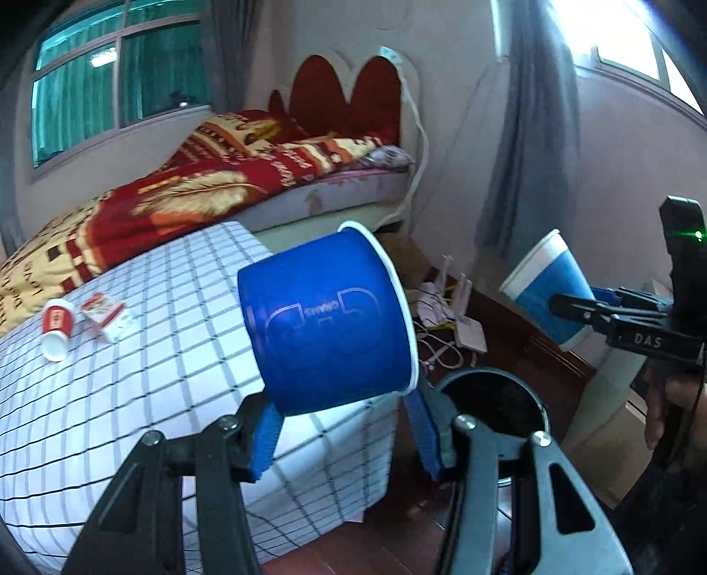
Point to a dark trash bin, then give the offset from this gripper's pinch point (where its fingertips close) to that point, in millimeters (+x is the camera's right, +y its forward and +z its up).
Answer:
[495,398], offset (317, 350, -170)

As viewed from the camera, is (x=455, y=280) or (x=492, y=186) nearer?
(x=492, y=186)

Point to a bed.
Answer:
[199, 185]

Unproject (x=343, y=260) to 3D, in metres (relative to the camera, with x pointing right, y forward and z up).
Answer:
(-0.001, 0.090, 0.014)

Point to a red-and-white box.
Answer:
(108, 316)

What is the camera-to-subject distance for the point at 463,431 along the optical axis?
73 mm

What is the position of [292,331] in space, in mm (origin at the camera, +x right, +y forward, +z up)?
(-17, 83, -9)

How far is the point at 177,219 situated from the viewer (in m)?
0.52

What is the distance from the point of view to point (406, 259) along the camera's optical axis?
1035 millimetres

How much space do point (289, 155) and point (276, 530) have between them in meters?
0.85

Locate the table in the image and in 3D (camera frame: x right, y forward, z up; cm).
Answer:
[133,398], at (-21.3, 19.6, -9.7)

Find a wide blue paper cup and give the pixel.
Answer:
(327, 318)

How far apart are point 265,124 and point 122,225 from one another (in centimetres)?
110.1

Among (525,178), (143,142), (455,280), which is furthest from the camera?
(143,142)

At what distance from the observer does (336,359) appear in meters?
0.09

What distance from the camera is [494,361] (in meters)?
0.78

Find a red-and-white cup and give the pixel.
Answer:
(56,329)

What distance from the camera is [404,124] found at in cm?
85.6

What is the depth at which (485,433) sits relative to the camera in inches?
2.75

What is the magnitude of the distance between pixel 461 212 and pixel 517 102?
1.596 feet

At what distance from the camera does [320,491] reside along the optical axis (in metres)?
0.26

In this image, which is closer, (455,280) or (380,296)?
(380,296)

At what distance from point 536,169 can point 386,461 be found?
690 mm
